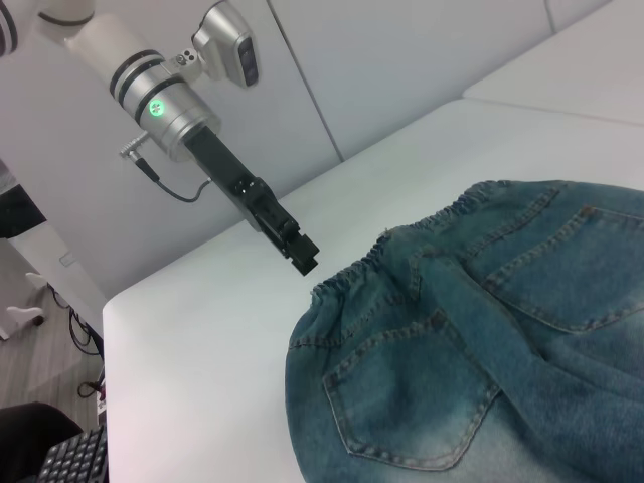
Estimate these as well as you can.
1. From where this photo was taken, how far away is the surface at x=514, y=460?
approx. 35.1 centimetres
2. From where this photo was taken, how far away is the surface at x=330, y=460?
approx. 40.4 centimetres
3. From where this photo was taken, how far away is the surface at x=283, y=289?
approx. 65.3 centimetres
4. From where this photo was taken, how far away is the surface at x=417, y=380?
approx. 43.8 centimetres
5. From where this photo was taken, how far away is the surface at x=481, y=201?
approx. 59.6 centimetres
